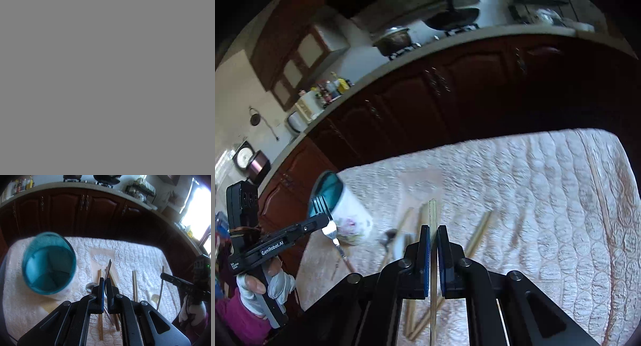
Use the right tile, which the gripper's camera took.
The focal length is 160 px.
Q: Estimate how far from the lens point 360,127 is. Use millimetres.
A: 991
Q: whether point 381,301 is farther from the viewer than point 386,249
True or false?
A: False.
Q: Is it the case that point 521,147 lies farther from the camera than point 390,96? True or false?
A: False.
Q: Report the point-to-point distance between point 386,249 and point 339,105. Use millimetres.
A: 1000
